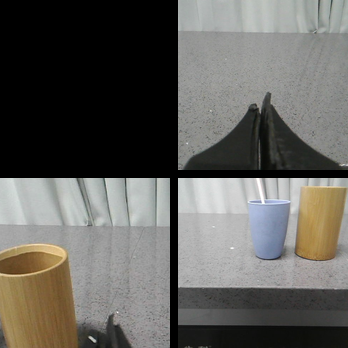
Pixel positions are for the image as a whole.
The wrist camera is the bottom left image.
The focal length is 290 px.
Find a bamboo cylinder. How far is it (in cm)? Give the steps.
Location: (33, 309)
Edges: (0, 321), (74, 302)
Size in the image = sqrt((74 - 0)^2 + (321 - 302)^2) = 76 px
Actual size ≈ 7.8 cm
Distance = focal length * actual size / size in the image = 290 * 7.8 / 76 = 29.8 cm
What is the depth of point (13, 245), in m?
0.723
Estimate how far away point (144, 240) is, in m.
0.681
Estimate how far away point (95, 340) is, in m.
0.101
